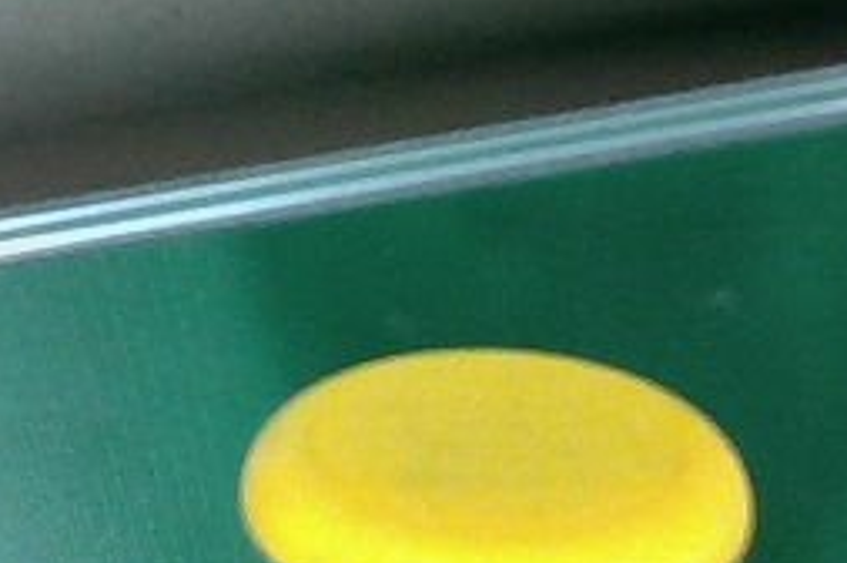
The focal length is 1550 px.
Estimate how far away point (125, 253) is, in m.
0.170
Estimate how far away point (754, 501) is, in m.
0.181
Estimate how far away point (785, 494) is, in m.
0.181
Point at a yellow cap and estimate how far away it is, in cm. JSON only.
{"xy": [487, 494], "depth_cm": 13.1}
